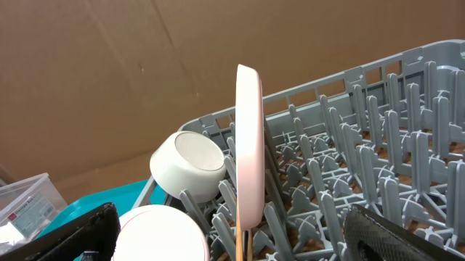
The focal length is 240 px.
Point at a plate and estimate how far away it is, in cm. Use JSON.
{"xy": [249, 145], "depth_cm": 18.5}
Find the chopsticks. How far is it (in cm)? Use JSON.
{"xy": [238, 249], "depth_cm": 23.5}
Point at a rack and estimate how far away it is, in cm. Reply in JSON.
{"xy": [407, 61], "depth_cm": 38.8}
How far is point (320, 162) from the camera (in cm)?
35.0
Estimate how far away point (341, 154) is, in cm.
36.1
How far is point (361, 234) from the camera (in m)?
0.083
